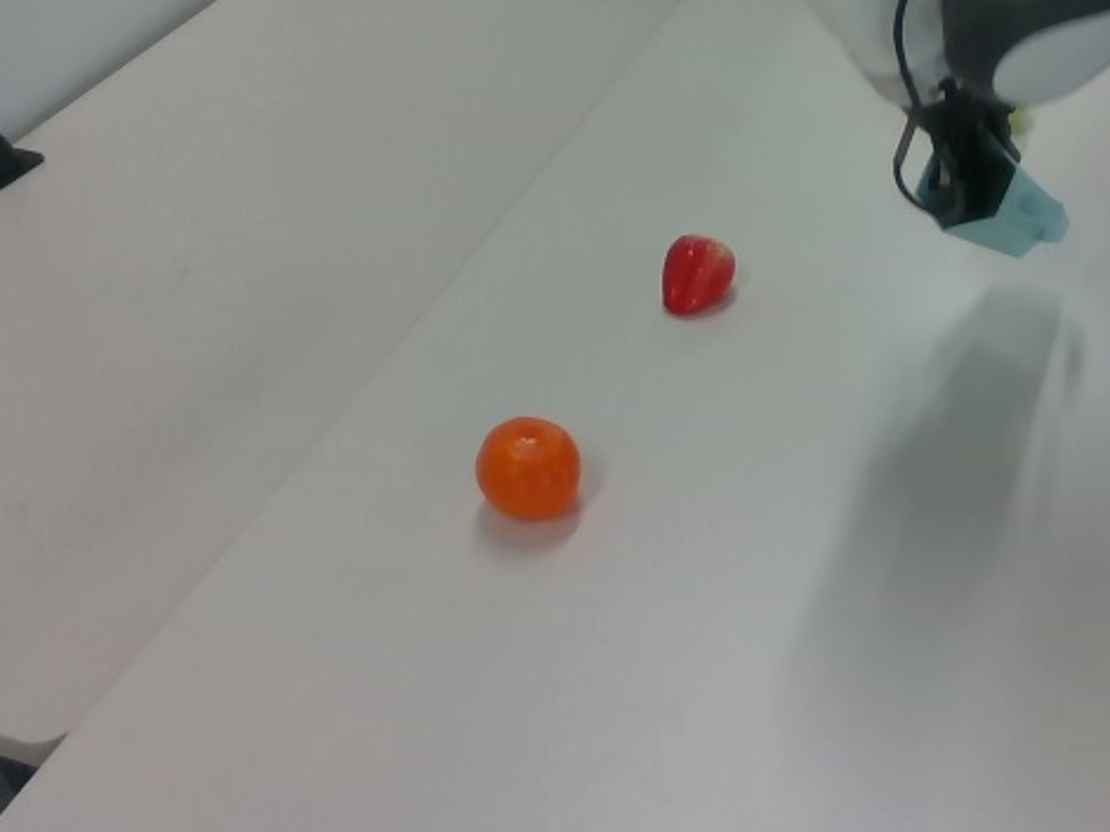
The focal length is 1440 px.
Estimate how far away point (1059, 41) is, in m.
0.818
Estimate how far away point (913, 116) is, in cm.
103.5
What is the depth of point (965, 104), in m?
1.016
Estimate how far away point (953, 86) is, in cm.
97.6
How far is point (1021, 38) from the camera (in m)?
0.819
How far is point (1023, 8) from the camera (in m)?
0.813
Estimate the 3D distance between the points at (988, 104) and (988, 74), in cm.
19.2
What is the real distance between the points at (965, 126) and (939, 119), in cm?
2.4
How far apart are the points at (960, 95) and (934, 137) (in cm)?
5.6
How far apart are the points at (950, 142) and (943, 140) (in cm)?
0.6
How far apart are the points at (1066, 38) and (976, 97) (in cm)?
19.9
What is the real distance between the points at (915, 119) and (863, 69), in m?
0.079
